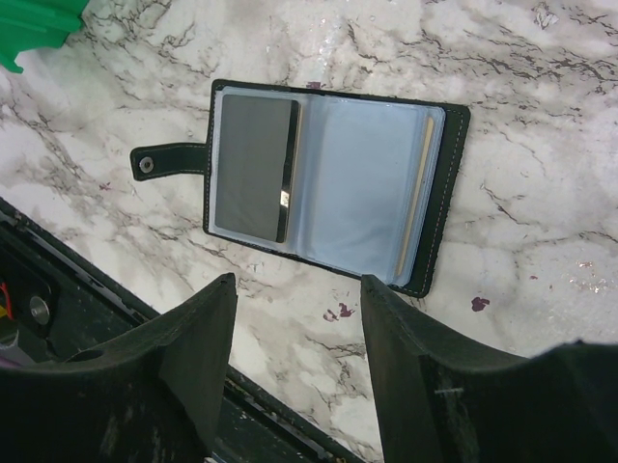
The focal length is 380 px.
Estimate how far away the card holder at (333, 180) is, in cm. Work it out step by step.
Physical span ≈ 10.1 cm
Opposite edges: (272, 252), (312, 89)
Span in the image = √((312 - 272)² + (252 - 89)²) = 168 px
Depth = focal length · physical span / span in the image = 380 · 10.1 / 168 = 22.8 cm
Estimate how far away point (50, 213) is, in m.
0.348
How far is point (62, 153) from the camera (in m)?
0.323
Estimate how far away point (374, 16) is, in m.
0.197
